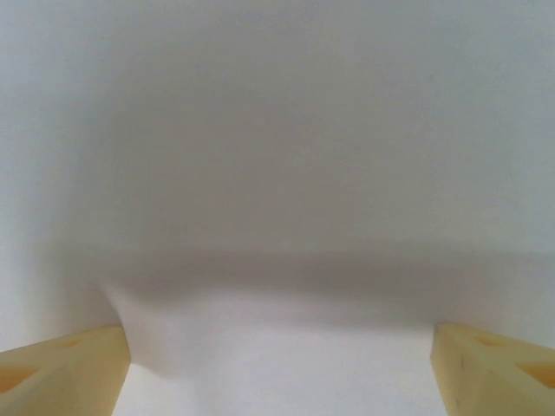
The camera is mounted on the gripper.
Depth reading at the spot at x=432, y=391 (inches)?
3.8

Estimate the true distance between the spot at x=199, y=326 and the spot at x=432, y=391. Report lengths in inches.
2.7

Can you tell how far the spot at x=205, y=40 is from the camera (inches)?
2.6

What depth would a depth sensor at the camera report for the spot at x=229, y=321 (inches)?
3.5

